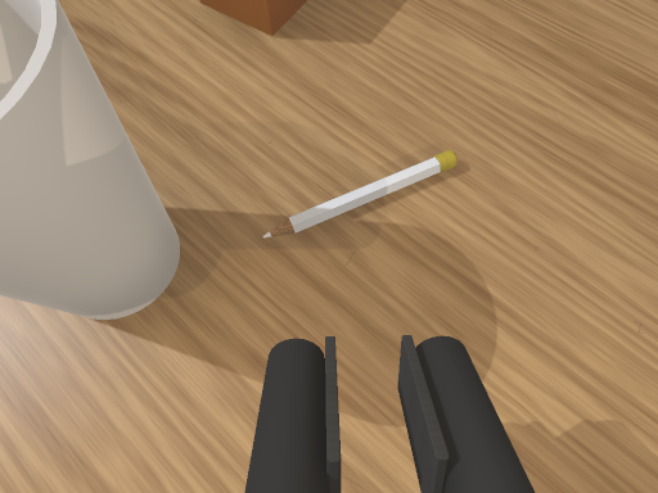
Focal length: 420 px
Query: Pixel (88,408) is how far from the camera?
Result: 153 millimeters
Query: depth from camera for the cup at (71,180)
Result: 96 millimeters
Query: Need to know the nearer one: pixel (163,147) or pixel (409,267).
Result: pixel (409,267)
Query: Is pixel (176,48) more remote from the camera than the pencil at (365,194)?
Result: yes
